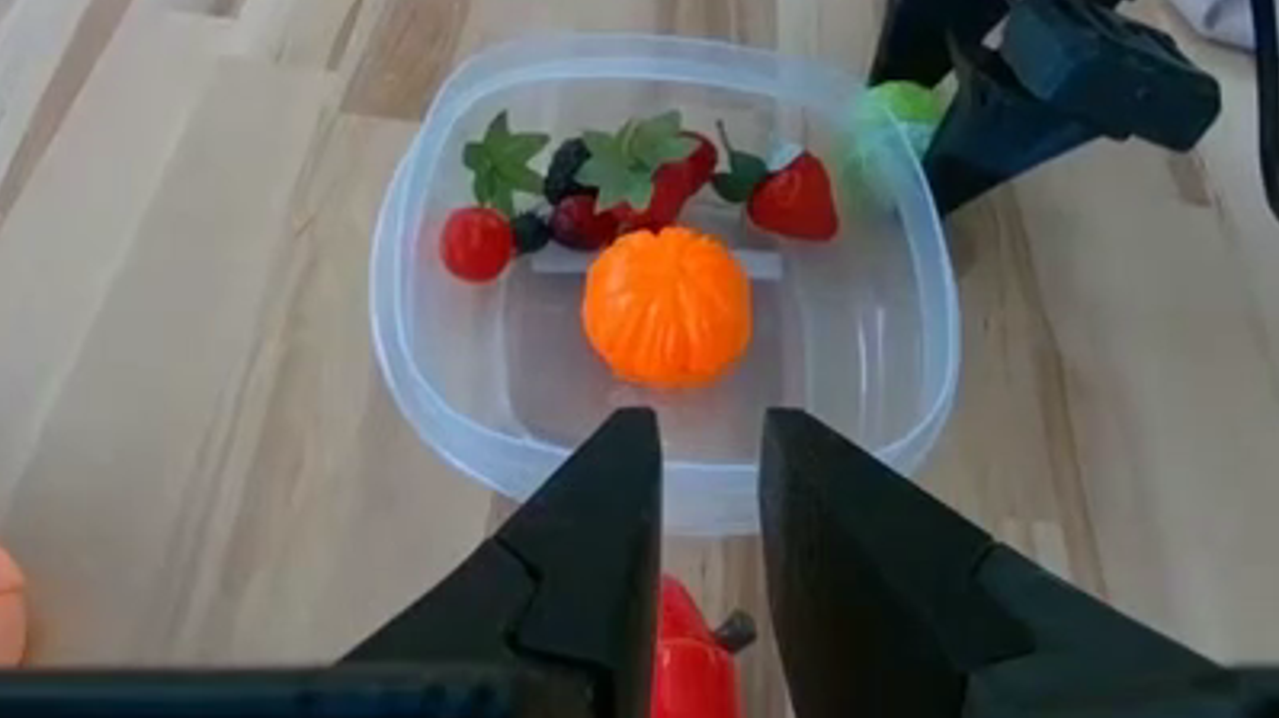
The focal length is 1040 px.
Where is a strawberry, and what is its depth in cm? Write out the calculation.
Pixel: (796, 197)
Edge pixels: (715, 182), (836, 201)
Size in pixels = √((836 - 715)² + (201 - 182)²) = 122 px
Real size ≈ 4.2 cm
Depth = focal length × real size / size in pixels = 1040 × 4.2 / 122 = 35.8 cm
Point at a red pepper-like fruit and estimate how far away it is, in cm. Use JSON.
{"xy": [690, 697], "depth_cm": 24.3}
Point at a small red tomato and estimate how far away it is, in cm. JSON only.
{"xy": [479, 245], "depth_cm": 34.2}
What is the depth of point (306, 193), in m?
0.370
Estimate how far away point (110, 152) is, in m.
0.373
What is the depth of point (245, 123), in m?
0.388
